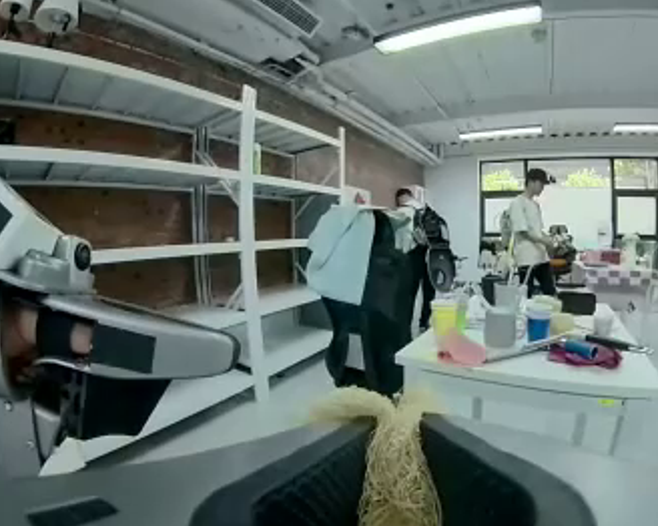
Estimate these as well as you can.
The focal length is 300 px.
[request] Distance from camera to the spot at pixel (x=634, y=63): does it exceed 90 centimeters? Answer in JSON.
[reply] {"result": true}
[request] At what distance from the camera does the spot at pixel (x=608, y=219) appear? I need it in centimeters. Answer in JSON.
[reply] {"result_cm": 354.1}
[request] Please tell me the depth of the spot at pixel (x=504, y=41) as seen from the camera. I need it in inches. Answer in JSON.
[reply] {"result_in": 82.4}
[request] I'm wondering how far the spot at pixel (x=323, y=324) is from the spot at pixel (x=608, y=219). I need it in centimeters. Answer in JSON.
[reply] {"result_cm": 473.7}
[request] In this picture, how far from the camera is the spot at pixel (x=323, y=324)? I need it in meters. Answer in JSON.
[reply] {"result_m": 2.850}
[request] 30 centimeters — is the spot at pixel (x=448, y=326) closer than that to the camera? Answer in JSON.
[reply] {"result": false}
